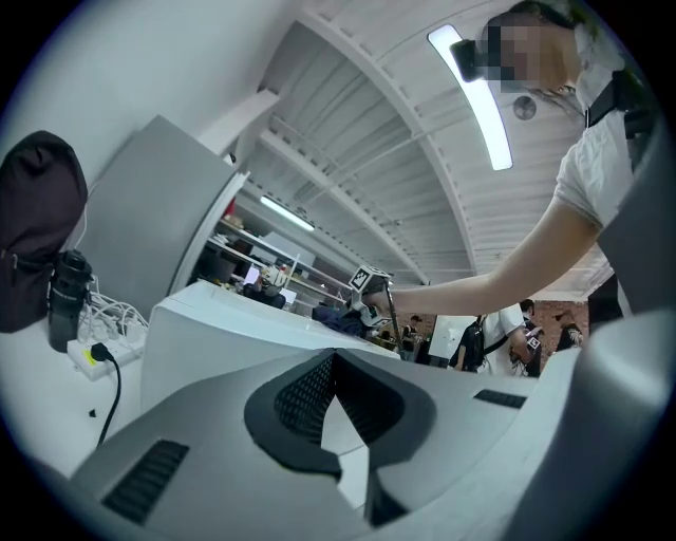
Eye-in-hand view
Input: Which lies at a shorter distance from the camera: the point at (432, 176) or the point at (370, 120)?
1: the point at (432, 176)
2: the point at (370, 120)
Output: 2
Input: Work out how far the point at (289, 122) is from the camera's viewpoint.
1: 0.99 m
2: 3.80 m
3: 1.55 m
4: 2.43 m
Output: 3
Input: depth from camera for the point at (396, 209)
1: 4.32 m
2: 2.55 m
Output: 2
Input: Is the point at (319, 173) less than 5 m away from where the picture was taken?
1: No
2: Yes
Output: 2
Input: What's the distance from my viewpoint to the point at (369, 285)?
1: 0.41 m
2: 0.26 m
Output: 1
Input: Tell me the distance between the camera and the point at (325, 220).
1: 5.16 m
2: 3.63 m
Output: 2
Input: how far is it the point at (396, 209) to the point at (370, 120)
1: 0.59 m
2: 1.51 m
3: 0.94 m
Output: 2
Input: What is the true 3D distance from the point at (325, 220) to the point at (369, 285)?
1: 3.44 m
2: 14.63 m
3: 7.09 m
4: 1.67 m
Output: 1
